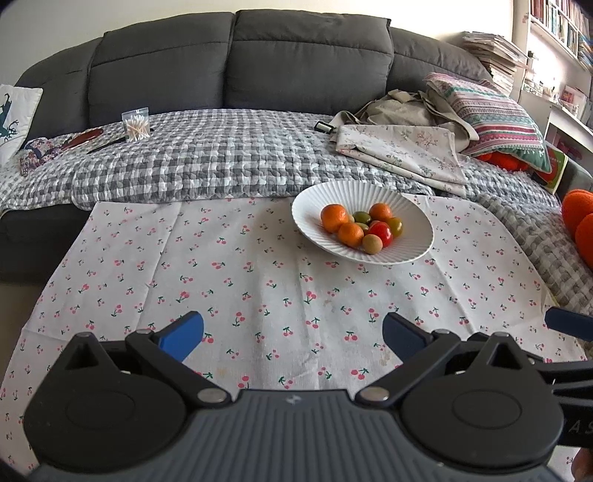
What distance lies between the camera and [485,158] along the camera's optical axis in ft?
2.190

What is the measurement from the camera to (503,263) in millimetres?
367

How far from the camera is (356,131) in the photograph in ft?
2.150

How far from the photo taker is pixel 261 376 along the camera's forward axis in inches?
9.62

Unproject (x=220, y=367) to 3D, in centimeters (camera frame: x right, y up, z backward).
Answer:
(-7.1, -11.7, -24.9)

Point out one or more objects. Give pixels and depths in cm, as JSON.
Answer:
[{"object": "checked blanket", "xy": [208, 163], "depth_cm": 47.9}, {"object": "cherry-print cloth", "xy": [241, 282], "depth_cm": 34.0}, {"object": "striped pillow", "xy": [497, 119], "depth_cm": 56.0}, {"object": "grey sofa", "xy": [259, 59], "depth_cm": 79.3}, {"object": "white ribbed plate", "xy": [415, 219], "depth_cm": 41.2}, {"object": "tan round fruit", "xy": [371, 244], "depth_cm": 35.2}]

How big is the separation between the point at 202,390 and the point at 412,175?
1.850 ft

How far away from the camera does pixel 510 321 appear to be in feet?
0.942

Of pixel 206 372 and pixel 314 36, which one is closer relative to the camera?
pixel 206 372

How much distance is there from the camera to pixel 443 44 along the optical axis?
0.805 meters

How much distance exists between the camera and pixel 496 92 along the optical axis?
2.033 feet

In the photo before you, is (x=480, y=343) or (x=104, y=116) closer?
(x=480, y=343)

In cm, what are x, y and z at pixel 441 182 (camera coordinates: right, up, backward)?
(32.0, 14.2, -51.8)

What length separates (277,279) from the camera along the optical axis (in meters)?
0.343

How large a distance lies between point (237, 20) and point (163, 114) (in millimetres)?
488

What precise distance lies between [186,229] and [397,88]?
91.0cm

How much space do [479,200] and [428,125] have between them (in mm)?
281

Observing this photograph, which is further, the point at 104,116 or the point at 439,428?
the point at 104,116
